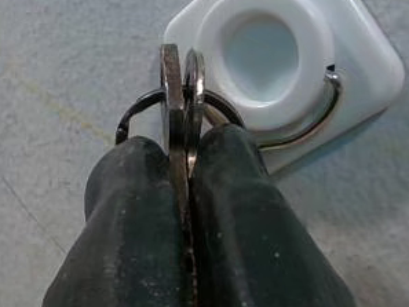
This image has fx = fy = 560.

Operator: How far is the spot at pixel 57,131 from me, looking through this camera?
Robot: The range from the camera to the spot at pixel 57,131 is 152 mm.
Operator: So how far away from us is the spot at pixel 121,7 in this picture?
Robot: The estimated depth of the spot at pixel 121,7 from the camera is 131 mm.
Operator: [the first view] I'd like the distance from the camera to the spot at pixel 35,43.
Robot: The spot at pixel 35,43 is at a depth of 149 mm.
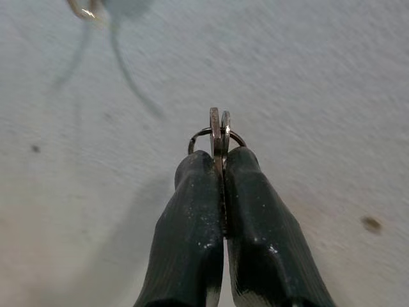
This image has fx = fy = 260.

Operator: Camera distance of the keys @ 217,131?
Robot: The distance from the camera to the keys @ 217,131 is 111 mm.
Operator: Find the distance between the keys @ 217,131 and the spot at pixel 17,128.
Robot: Going straight from the keys @ 217,131 to the spot at pixel 17,128 covers 189 mm.
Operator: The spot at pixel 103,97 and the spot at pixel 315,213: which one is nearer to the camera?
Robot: From the camera's viewpoint, the closer of the spot at pixel 103,97 and the spot at pixel 315,213 is the spot at pixel 315,213.
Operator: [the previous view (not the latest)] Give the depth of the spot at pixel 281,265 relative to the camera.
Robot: From where the picture was taken, the spot at pixel 281,265 is about 66 mm away.
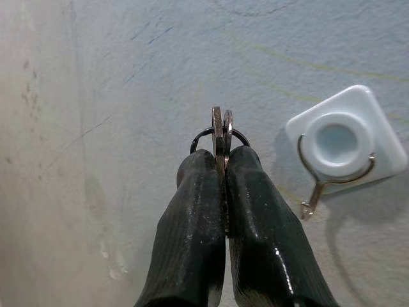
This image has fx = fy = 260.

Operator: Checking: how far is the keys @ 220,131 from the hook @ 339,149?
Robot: The hook @ 339,149 lies at a distance from the keys @ 220,131 of about 52 mm.
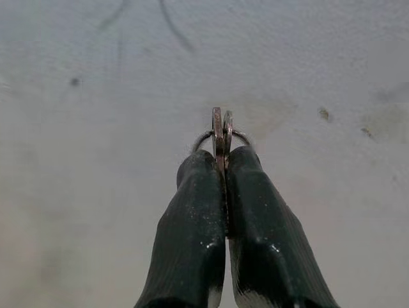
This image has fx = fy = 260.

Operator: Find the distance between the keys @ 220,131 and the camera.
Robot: The distance from the camera to the keys @ 220,131 is 106 mm.
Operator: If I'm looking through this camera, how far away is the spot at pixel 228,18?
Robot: The camera sees the spot at pixel 228,18 at a depth of 191 mm.
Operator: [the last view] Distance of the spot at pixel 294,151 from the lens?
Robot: The spot at pixel 294,151 appears at a camera distance of 219 mm.
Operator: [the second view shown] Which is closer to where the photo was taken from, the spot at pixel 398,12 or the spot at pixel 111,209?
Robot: Checking the spot at pixel 398,12 against the spot at pixel 111,209, the one with less depth is the spot at pixel 398,12.
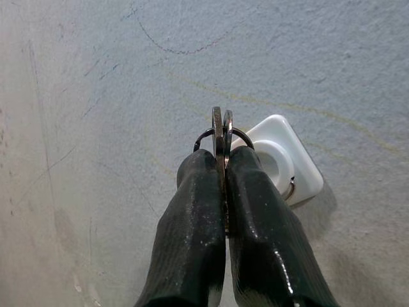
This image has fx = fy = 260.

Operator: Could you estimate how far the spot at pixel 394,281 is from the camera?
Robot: The scene depth at the spot at pixel 394,281 is 101 mm.
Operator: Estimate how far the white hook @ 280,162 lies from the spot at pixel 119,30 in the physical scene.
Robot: The actual distance between the spot at pixel 119,30 and the white hook @ 280,162 is close to 142 mm.
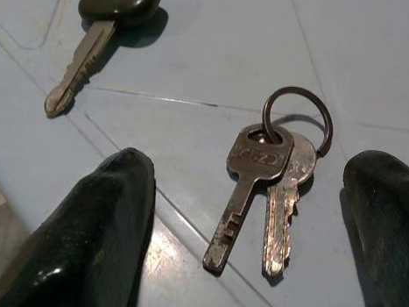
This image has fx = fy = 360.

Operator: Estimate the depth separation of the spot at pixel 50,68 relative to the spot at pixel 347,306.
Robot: The depth of the spot at pixel 50,68 exceeds that of the spot at pixel 347,306 by 44 mm.
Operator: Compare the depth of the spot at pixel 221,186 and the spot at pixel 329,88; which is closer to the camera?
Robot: Comparing how far the spot at pixel 221,186 and the spot at pixel 329,88 are from the camera, the nearer is the spot at pixel 221,186.
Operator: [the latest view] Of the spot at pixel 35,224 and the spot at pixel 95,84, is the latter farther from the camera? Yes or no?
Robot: yes
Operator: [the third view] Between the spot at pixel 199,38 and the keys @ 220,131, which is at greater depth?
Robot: Of the spot at pixel 199,38 and the keys @ 220,131, the one with the larger depth is the spot at pixel 199,38.
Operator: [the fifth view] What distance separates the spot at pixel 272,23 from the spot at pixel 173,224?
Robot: The actual distance between the spot at pixel 272,23 and the spot at pixel 173,224 is close to 96 mm.
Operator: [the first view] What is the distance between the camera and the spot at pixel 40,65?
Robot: The spot at pixel 40,65 is at a depth of 150 mm.
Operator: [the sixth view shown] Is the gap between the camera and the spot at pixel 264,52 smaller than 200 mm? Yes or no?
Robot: yes
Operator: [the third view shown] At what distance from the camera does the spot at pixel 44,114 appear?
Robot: The spot at pixel 44,114 sits 383 mm from the camera.
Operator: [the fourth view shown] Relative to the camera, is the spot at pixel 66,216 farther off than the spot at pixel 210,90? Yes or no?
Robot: yes
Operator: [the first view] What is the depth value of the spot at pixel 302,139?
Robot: Looking through the camera, the spot at pixel 302,139 is about 109 mm away.
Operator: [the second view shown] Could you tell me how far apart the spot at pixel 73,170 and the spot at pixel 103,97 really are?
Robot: Going straight from the spot at pixel 73,170 to the spot at pixel 103,97 covers 74 mm.
